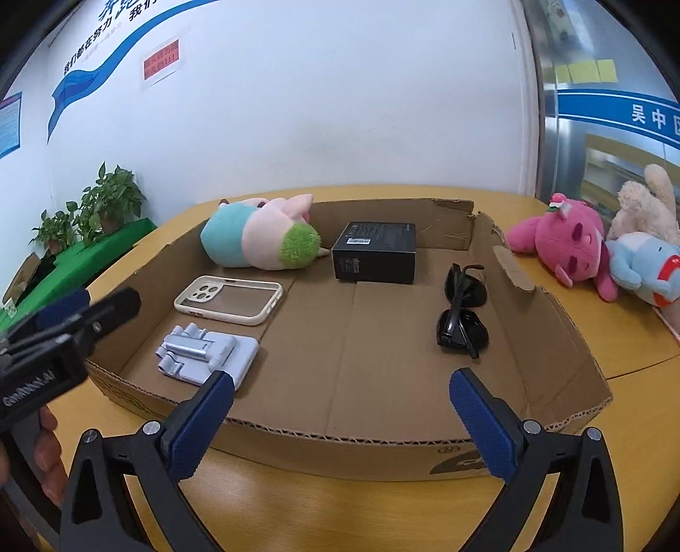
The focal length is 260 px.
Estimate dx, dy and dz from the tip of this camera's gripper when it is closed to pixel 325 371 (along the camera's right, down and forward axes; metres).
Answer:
(-0.013, 0.029, 0.087)

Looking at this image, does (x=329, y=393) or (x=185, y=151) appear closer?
(x=329, y=393)

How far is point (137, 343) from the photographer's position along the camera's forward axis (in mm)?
247

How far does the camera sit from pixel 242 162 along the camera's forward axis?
828mm

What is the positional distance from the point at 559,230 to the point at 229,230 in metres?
0.461

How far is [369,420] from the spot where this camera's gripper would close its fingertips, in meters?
0.074

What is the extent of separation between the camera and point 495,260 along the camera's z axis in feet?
0.865

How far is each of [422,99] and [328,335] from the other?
793 mm

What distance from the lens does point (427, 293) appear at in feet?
0.959

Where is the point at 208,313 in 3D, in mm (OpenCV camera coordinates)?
(-157, 22, 283)

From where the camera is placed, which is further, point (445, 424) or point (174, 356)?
point (174, 356)

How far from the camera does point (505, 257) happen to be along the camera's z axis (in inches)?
8.62

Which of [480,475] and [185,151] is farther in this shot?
[185,151]

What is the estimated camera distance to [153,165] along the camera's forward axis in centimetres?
84.5

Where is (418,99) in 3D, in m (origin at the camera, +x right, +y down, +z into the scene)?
(0.244, -0.611, 0.620)

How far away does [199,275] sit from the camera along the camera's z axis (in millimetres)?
368

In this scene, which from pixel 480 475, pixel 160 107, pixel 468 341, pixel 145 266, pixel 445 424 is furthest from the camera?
pixel 160 107

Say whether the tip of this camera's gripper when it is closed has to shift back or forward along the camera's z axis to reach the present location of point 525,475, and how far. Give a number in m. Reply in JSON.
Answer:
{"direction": "back", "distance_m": 0.088}

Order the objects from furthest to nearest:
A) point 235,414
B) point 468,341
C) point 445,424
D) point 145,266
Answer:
1. point 145,266
2. point 468,341
3. point 235,414
4. point 445,424

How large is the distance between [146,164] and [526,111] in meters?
1.546

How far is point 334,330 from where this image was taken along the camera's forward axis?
0.845ft

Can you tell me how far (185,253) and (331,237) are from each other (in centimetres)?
22.8

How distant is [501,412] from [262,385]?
187mm

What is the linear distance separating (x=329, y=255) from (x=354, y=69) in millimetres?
678

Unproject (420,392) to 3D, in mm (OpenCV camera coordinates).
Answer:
(63, 77, 190)

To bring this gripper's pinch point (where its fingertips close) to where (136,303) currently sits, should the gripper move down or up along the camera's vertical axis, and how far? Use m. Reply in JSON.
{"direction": "up", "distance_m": 0.031}

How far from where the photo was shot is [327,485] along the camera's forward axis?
14.0cm
